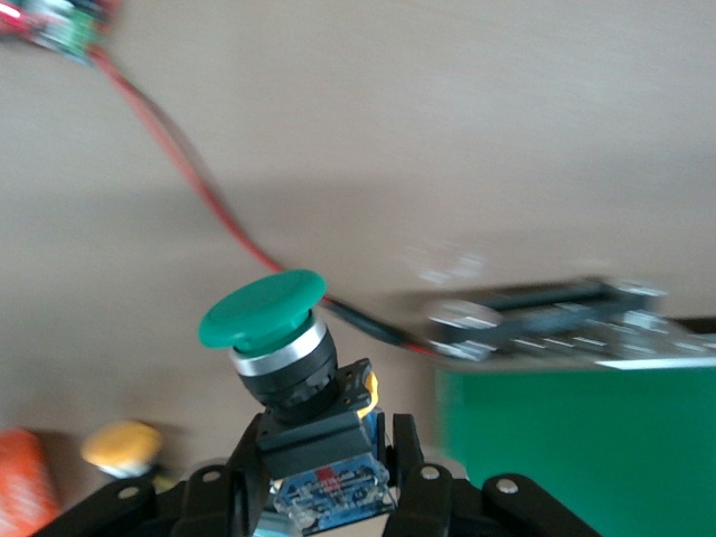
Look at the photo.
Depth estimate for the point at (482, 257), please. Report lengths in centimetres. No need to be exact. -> 26 cm
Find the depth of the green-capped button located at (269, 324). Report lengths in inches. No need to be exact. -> 5 in
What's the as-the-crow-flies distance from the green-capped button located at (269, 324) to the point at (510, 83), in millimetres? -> 197 mm
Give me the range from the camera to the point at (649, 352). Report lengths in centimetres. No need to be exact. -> 21 cm
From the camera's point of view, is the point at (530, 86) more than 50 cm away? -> No
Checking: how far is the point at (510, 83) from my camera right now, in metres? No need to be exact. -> 0.23 m
